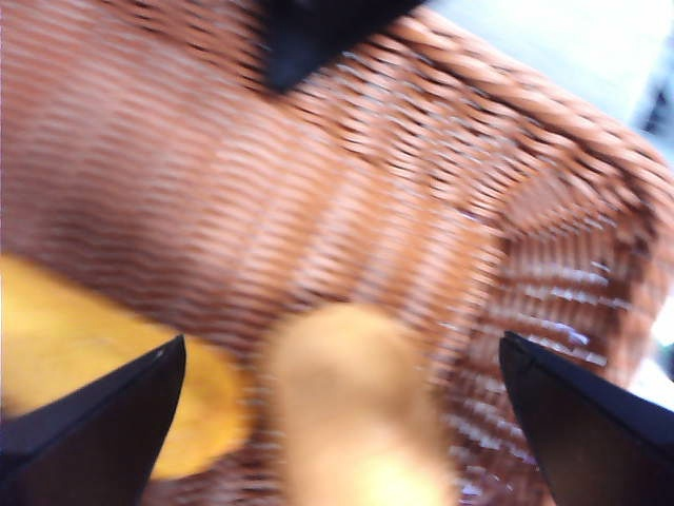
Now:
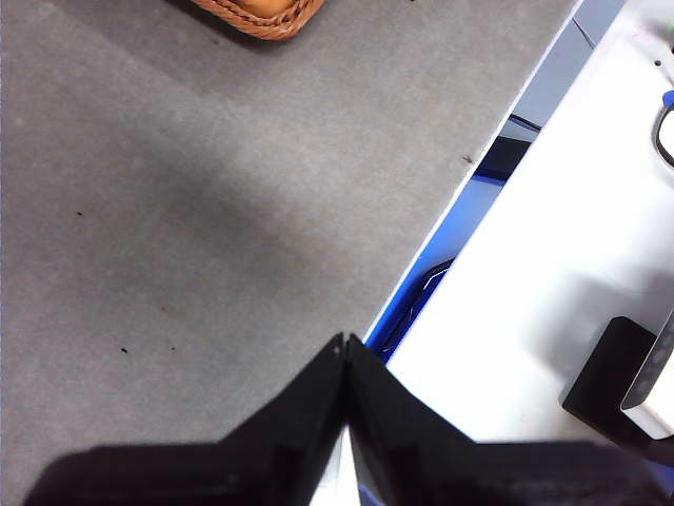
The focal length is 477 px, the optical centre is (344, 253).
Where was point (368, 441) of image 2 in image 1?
on the gripper
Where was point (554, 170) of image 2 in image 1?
out of view
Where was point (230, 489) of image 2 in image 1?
on the gripper
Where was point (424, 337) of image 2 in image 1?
out of view
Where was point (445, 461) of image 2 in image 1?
on the gripper
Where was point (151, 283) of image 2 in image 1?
out of view
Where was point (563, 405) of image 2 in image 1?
out of view
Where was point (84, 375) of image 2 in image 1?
out of view
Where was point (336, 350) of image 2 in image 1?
on the gripper
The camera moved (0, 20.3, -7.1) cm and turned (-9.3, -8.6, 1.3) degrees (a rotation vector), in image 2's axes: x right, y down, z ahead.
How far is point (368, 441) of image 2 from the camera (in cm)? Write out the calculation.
Same point in image 1: it moves with the camera, so can't triangulate
Depth ≈ 9.1 cm
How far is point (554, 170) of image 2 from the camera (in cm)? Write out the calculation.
Same point in image 1: out of view, so can't triangulate
Depth ≈ 39.1 cm
